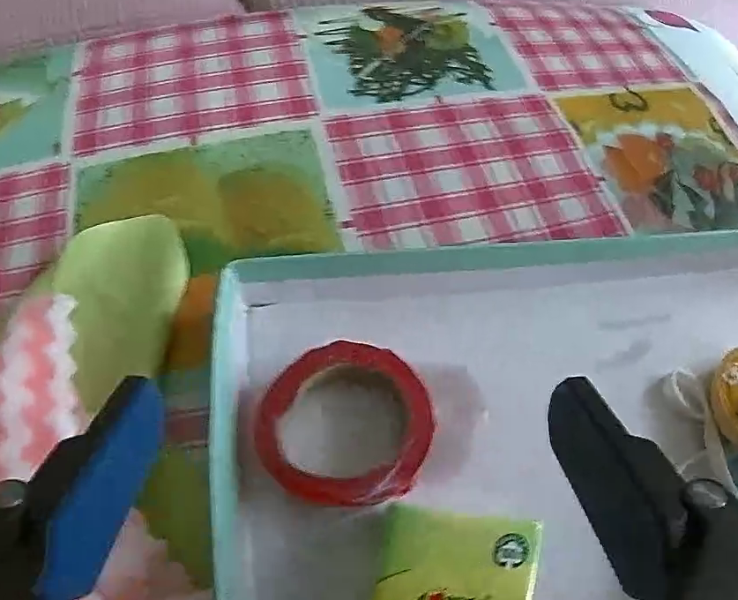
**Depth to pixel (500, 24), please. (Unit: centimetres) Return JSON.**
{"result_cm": 29.4}

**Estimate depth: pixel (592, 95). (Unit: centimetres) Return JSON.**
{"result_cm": 27.2}

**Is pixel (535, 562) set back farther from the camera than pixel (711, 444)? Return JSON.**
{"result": false}

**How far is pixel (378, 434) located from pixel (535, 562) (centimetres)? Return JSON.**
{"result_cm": 6.8}

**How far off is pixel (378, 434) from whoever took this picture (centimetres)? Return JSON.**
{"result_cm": 18.0}

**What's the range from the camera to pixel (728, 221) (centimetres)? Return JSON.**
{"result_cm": 23.6}

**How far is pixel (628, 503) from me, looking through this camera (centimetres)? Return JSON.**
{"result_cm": 7.8}

